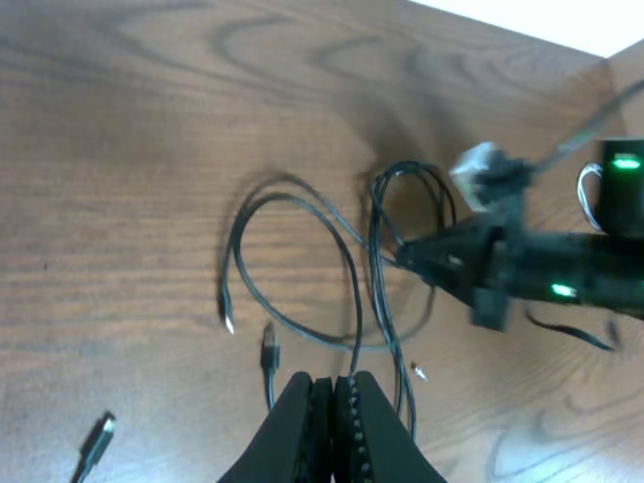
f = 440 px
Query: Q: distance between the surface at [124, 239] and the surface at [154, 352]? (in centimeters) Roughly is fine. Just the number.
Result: 8
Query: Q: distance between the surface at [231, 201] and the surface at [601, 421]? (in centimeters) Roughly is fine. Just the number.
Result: 58
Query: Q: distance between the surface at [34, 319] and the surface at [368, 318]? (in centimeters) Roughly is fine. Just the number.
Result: 27
